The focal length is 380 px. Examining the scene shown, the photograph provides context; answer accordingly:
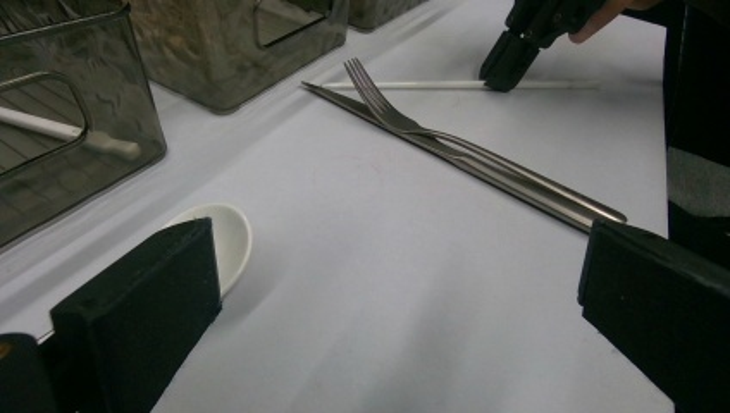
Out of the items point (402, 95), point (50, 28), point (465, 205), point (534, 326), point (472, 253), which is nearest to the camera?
point (50, 28)

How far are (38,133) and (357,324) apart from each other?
0.198 meters

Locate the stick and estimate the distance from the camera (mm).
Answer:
(405, 83), 288 mm

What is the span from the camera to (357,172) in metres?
0.217

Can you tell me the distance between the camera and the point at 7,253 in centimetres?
15.6

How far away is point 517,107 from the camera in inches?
11.40

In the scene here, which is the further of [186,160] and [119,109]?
[186,160]

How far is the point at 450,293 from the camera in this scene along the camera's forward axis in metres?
0.170

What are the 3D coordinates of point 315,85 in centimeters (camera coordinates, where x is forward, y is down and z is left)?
(26.6, -8.7, 3.5)

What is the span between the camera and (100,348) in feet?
0.173

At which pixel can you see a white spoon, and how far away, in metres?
[226,240], 0.160 metres

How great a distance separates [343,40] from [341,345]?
26.0cm

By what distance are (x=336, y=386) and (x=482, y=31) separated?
1.216ft

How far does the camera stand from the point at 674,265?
6.4 centimetres

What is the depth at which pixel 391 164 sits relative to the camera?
226mm

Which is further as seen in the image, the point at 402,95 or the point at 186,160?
the point at 402,95

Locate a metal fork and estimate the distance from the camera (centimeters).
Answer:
[396,119], 25.0 centimeters

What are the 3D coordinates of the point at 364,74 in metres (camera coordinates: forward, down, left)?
(0.254, -0.090, 0.001)

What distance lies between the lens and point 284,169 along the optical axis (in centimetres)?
21.1

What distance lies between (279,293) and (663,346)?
0.130 m
